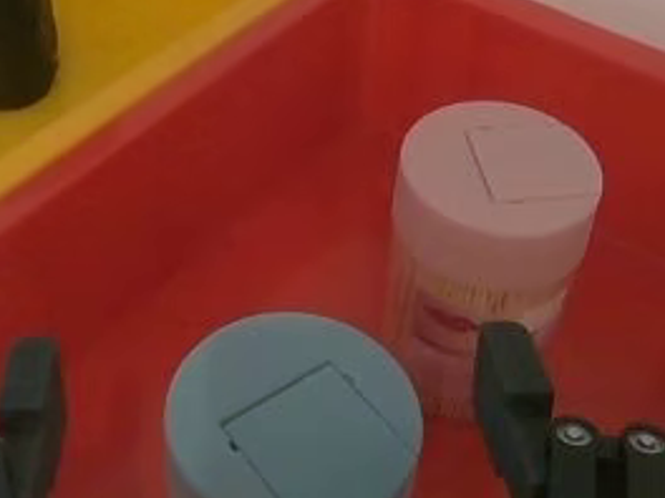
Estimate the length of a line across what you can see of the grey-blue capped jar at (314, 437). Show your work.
True span: about 4.8 cm
Opposite edges: (164, 437), (421, 437)
Span in pixels = 421 - 164 = 257 px
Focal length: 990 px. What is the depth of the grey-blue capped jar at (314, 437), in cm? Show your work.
Distance = focal length * true span / span in pixels = 990 * 4.8 / 257 = 18.5 cm
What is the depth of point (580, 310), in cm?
30.9
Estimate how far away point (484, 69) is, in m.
0.333
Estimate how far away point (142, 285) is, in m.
0.308
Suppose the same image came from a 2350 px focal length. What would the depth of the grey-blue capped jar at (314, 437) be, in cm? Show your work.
Distance = focal length * true span / span in pixels = 2350 * 4.8 / 257 = 43.9 cm
